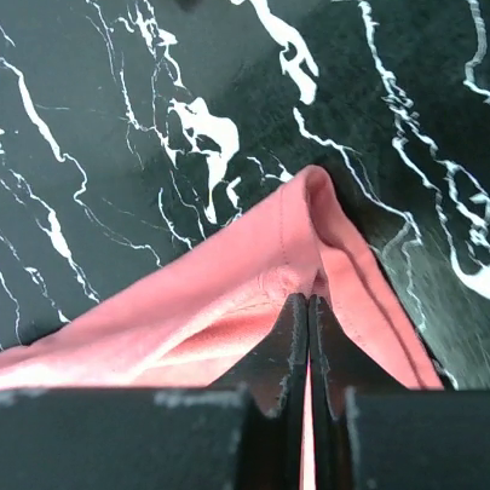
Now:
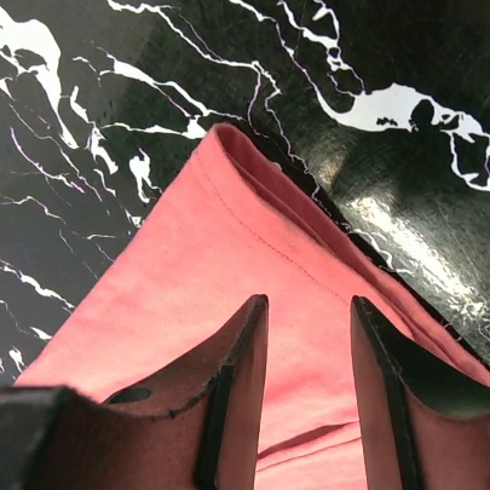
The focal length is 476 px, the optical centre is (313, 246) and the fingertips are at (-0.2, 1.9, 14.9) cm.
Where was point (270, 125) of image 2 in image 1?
[401, 264]
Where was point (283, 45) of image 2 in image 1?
[437, 209]
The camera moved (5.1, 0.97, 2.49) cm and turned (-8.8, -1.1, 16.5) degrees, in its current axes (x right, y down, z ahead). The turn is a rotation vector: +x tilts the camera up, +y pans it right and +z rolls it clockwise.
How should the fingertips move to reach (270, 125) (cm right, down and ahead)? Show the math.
Match in image 1: (401, 264)
Lens distortion: small
With the camera's turn undone = (401, 264) rotated by (8.8, 1.1, -16.5) degrees = (402, 164)
Disparity in x = 402 - 270 = 132 px
Pixels from centre = 402 - 313 = 89 px
Depth = (focal length × move right - pixels from centre × move ahead) / disparity = (476 × 5.1 - 89 × 2.49) / 132 = (2427.6 - 221.61) / 132 = 2205.99 / 132 = 16.7 cm
Right of the camera = (x - centre x) × depth / focal length = (270 - 313) × 16.7 / 476 = -1.5 cm
Down from the camera = (y - centre y) × depth / focal length = (125 - 246) × 16.7 / 476 = -4.2 cm
Offset = (right, down, depth) - fingertips = (-1.5, -4.2, 16.7) - (-0.2, 1.9, 14.9) = (-1.3, -6.1, 1.8) cm
Between the fingers? no
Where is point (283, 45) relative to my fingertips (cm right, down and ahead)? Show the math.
Match in image 1: (437, 209)
Lens distortion: small
With the camera's turn undone = (437, 209) rotated by (8.8, 1.1, -16.5) degrees = (424, 98)
Disparity in x = 424 - 283 = 141 px
Pixels from centre = 424 - 313 = 111 px
Depth = (focal length × move right - pixels from centre × move ahead) / disparity = (476 × 5.1 - 111 × 2.49) / 141 = (2427.6 - 276.39) / 141 = 2151.21 / 141 = 15.3 cm
Right of the camera = (x - centre x) × depth / focal length = (283 - 313) × 15.3 / 476 = -1.0 cm
Down from the camera = (y - centre y) × depth / focal length = (45 - 246) × 15.3 / 476 = -6.5 cm
Offset = (right, down, depth) - fingertips = (-1.0, -6.5, 15.3) - (-0.2, 1.9, 14.9) = (-0.8, -8.4, 0.4) cm
Between the fingers? no
